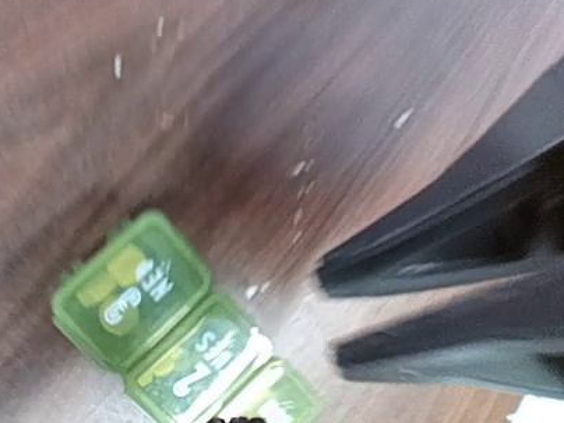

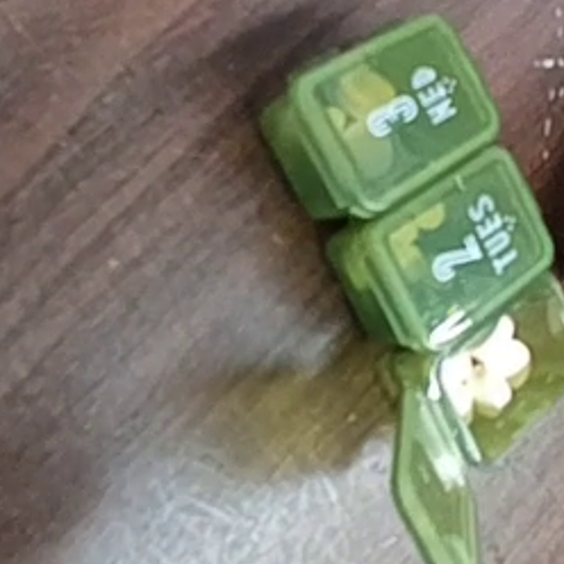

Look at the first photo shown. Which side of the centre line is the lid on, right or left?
Left
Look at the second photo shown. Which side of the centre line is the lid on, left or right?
Right
